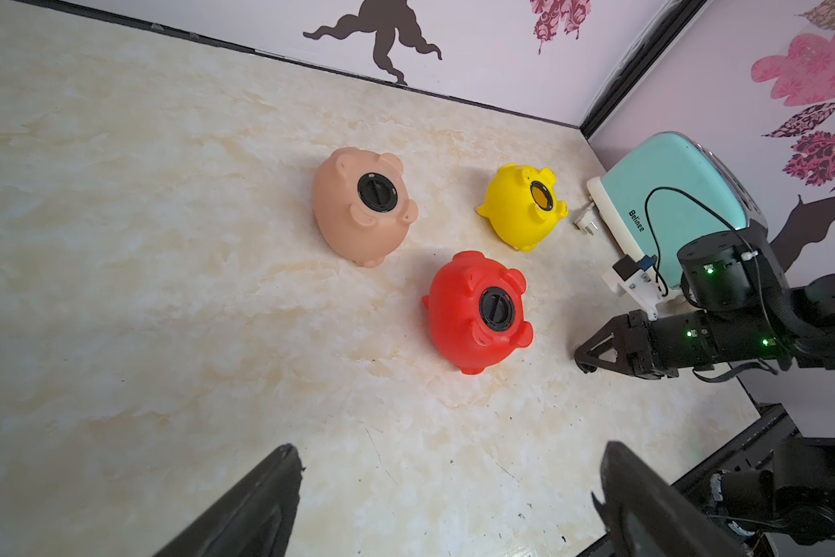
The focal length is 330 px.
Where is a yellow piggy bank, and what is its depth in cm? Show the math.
Location: (524, 211)
Endpoints: (494, 230), (552, 172)
Size in the image = sqrt((552 - 494)^2 + (230 - 172)^2) = 82 px
Real size: about 11.5 cm
Depth = focal length * real size / size in the image = 330 * 11.5 / 82 = 46.3 cm
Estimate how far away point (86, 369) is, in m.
0.260
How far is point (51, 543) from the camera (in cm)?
21.4
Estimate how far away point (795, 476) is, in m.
0.359
